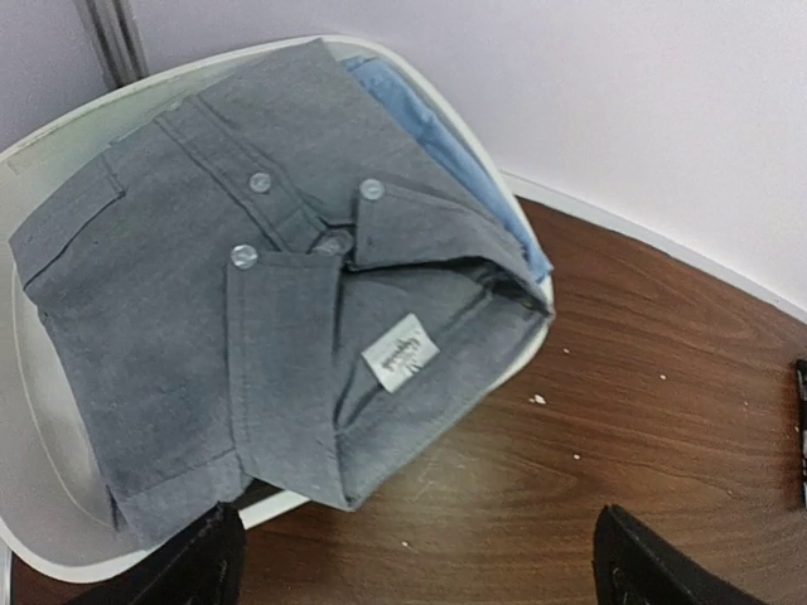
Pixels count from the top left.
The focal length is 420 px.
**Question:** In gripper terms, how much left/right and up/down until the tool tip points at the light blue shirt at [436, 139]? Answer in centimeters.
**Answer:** Right: 1.1 centimetres; up: 8.4 centimetres.

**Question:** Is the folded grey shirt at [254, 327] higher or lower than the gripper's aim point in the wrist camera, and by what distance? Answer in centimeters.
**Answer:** Up: 0.8 centimetres.

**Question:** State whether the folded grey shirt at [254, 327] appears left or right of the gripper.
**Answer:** Left.

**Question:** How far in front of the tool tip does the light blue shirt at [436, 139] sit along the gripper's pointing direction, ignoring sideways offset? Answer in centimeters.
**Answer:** 21.9 centimetres.

